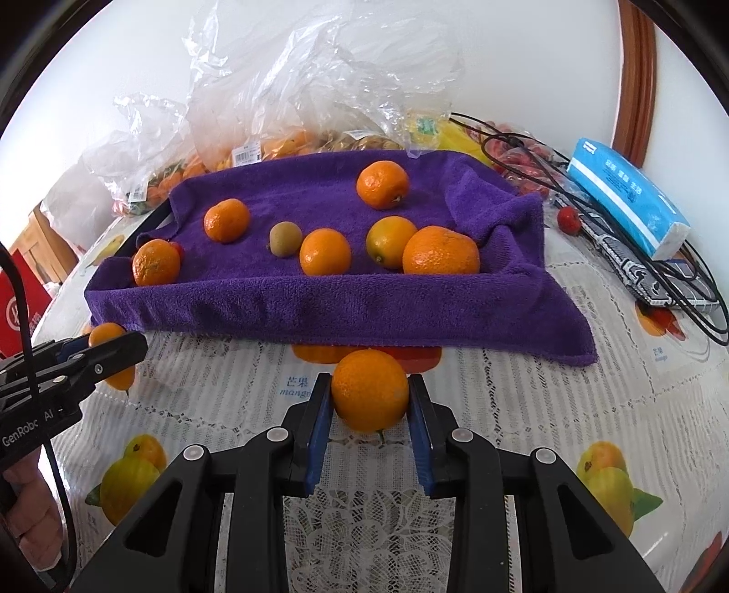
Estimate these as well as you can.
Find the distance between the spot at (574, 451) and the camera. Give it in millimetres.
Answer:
97 mm or so.
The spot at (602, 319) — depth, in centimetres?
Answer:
The spot at (602, 319) sits about 14.5 cm away.
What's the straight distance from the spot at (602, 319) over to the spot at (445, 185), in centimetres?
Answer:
~17.3 cm
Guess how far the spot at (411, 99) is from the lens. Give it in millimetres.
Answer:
Around 234 mm.
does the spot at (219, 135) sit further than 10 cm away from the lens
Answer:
yes
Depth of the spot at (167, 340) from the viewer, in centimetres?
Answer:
15.6 cm, roughly.
